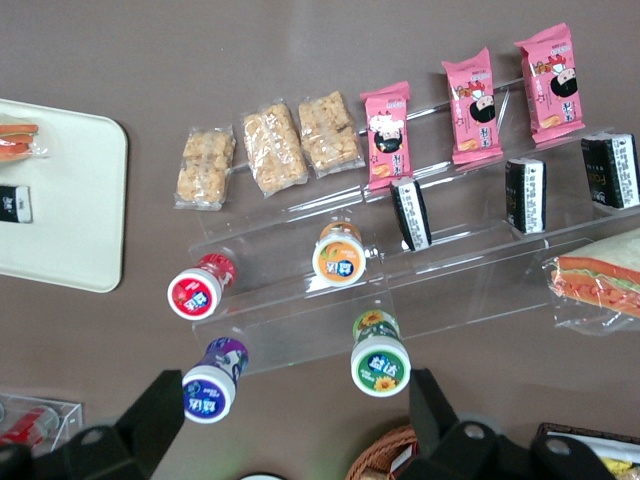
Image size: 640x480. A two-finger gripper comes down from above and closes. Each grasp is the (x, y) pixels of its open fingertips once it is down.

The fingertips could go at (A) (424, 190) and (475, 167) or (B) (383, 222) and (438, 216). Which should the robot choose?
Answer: B

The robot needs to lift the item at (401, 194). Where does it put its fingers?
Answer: [[387, 219], [431, 206]]

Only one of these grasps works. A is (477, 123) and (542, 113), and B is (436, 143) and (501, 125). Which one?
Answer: B

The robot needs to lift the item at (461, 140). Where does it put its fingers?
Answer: [[435, 126], [499, 104]]

